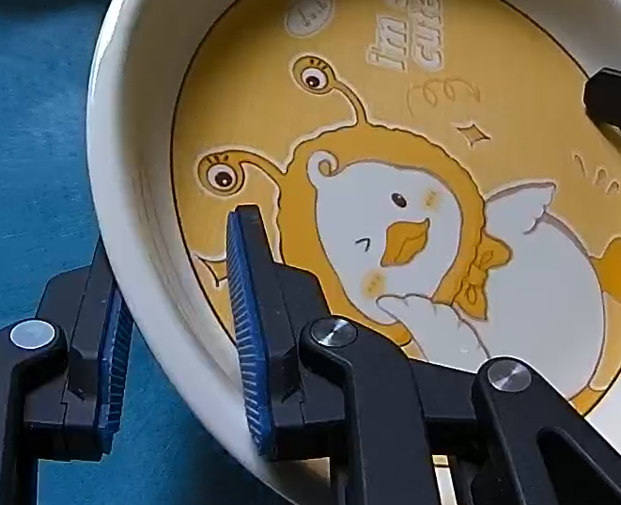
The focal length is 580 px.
Which is the more faraway one, the point at (x=194, y=253) or the point at (x=77, y=144)? point at (x=77, y=144)
How much distance separates the camera from the point at (x=139, y=132)? Measure in inches. 4.8
please estimate depth for the point at (x=69, y=89)
Measure in inches. 6.9
whats closer to the camera the point at (x=253, y=500) or the point at (x=456, y=473) point at (x=456, y=473)
What distance is there between the point at (x=253, y=500) and the point at (x=69, y=89)? Measure in inches. 5.7
Does the gap between the lens and the point at (x=396, y=379) exceed 2.2 inches? Yes
Tell me how far it is between the point at (x=194, y=253) and the point at (x=77, y=144). Measure in inches. 2.8
